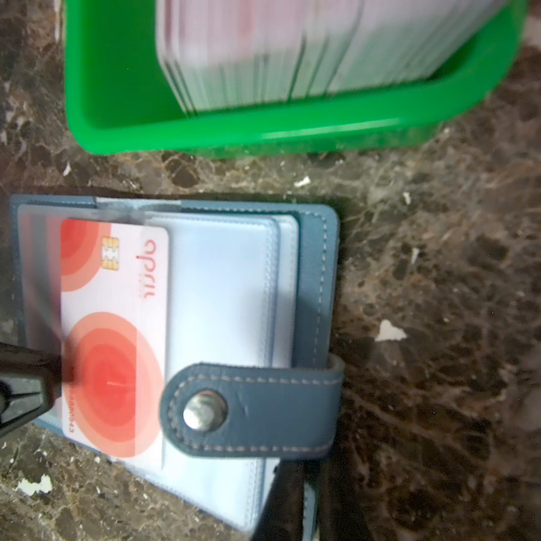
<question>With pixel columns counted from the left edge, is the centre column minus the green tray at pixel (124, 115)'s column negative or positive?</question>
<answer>positive</answer>
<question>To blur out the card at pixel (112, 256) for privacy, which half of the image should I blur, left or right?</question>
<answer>left</answer>
